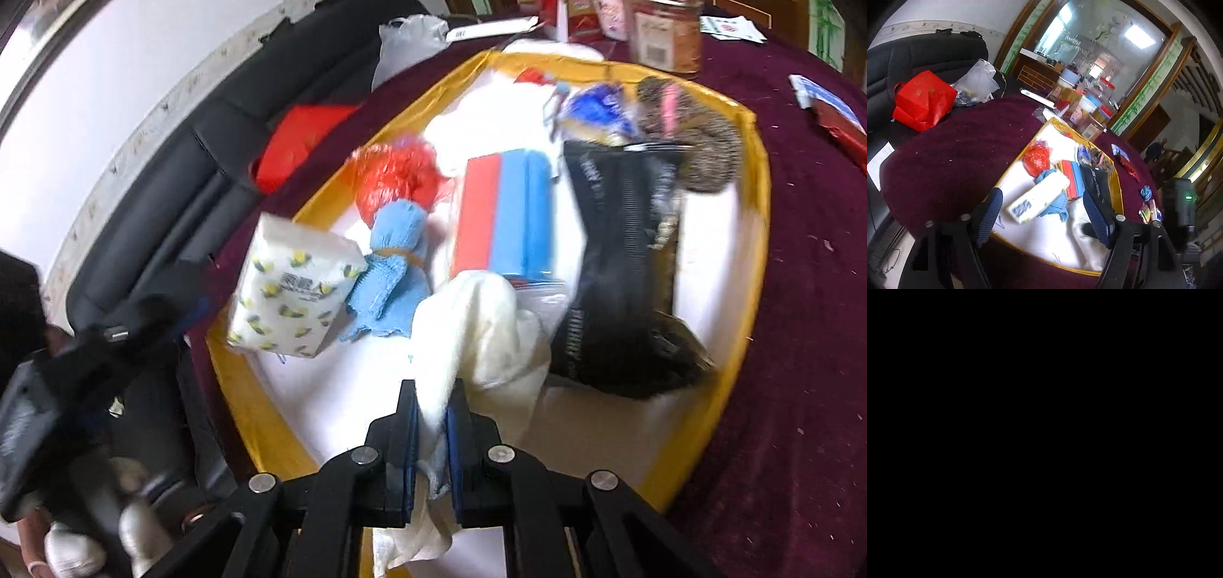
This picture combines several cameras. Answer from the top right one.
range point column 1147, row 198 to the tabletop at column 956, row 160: 62 cm
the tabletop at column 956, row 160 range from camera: 17 cm
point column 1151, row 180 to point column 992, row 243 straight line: 91 cm
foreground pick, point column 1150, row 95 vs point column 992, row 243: Point column 992, row 243
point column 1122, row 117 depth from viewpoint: 132 cm
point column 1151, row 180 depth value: 65 cm
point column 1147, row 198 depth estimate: 40 cm
